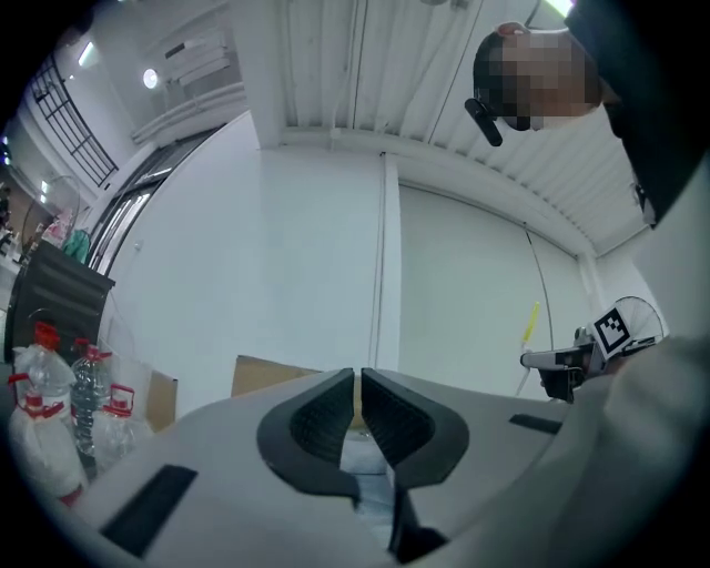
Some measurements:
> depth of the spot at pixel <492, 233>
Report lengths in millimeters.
1311 mm
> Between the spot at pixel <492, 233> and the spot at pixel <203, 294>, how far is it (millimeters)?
2275 mm
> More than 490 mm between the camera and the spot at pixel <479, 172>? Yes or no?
yes
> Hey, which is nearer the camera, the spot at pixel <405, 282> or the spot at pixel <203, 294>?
the spot at pixel <203, 294>
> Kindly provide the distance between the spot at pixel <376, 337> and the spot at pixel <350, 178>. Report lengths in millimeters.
1098 mm
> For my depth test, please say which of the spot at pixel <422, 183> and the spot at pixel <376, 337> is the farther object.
the spot at pixel <422, 183>
